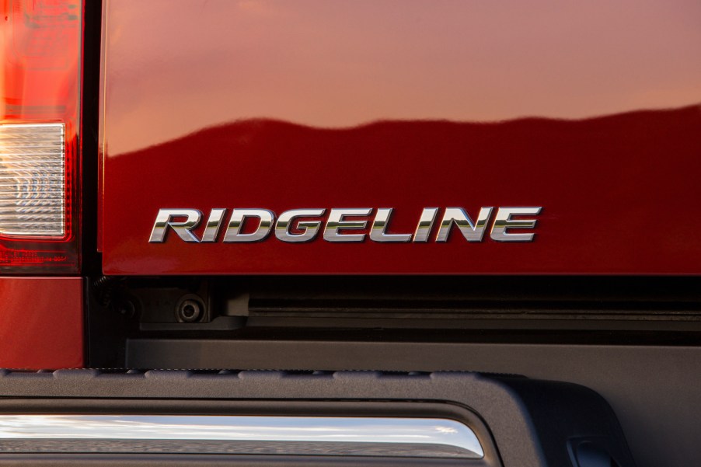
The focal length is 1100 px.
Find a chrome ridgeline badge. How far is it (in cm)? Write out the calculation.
Pixel: (341, 225)
Edges: (155, 225), (534, 225)
Apparent size = 534 − 155 = 379 px
Real size ≈ 27.7 cm
Distance = focal length × real size ÷ apparent size = 1100 × 27.7 ÷ 379 = 80.4 cm
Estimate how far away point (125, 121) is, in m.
0.81
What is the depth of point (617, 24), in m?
0.78
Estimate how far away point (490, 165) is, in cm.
79.1
